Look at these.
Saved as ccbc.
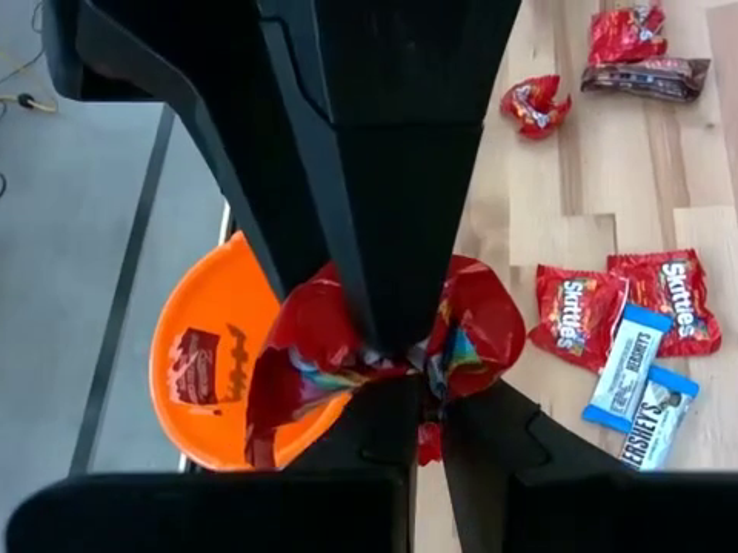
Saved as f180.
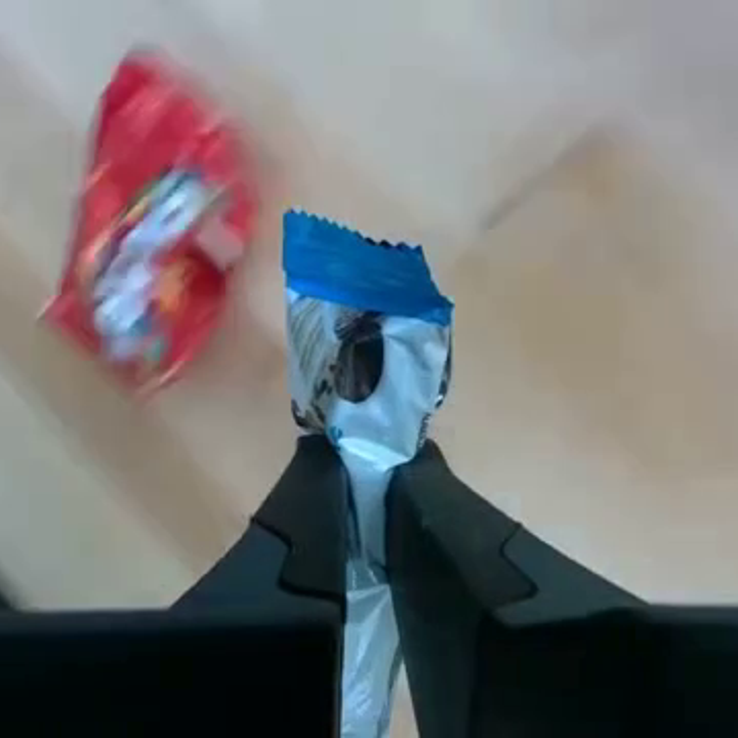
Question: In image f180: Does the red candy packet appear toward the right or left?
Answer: left

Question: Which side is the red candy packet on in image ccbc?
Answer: right

